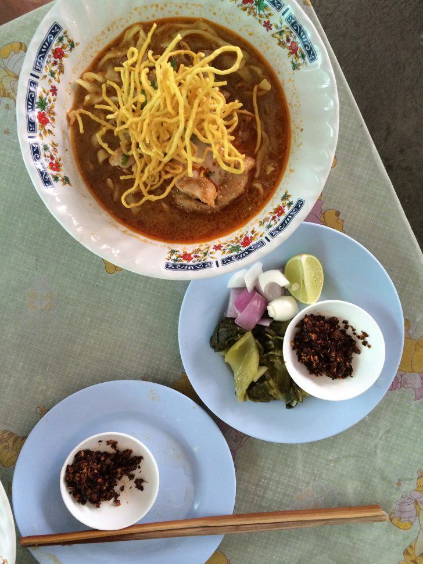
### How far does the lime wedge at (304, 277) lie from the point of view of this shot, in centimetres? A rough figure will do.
46

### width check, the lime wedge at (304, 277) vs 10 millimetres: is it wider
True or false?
True.

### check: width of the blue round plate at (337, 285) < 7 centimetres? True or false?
False.

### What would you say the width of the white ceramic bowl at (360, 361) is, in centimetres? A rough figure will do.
7

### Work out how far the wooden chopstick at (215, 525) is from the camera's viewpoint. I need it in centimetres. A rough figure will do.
48

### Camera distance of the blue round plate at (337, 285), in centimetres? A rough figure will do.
47

